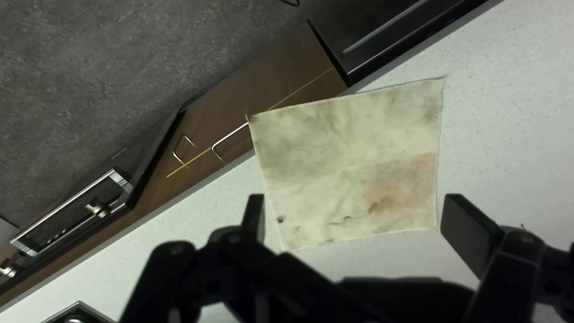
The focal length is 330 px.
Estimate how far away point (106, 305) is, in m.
0.715
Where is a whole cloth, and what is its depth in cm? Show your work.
Position in the image: (350, 157)
Opposite edges: (263, 182), (437, 153)
Span in pixels = sqrt((437 - 263)**2 + (182 - 153)**2) = 176 px
Physical span ~ 29.0 cm
Depth = focal length * physical span / span in pixels = 330 * 29.0 / 176 = 54.4 cm
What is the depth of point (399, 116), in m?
0.502
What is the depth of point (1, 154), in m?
1.496
